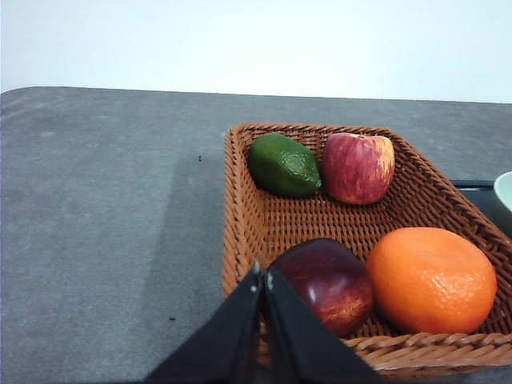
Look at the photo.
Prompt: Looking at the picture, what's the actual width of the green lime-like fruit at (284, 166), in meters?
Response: 0.056m

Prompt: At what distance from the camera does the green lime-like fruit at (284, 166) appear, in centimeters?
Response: 35.1cm

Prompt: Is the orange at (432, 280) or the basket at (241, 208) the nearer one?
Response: the orange

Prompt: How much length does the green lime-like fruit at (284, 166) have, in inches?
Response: 3.1in

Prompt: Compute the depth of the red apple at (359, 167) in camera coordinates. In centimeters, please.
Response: 33.7cm

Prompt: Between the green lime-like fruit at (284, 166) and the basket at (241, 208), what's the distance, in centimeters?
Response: 10.2cm

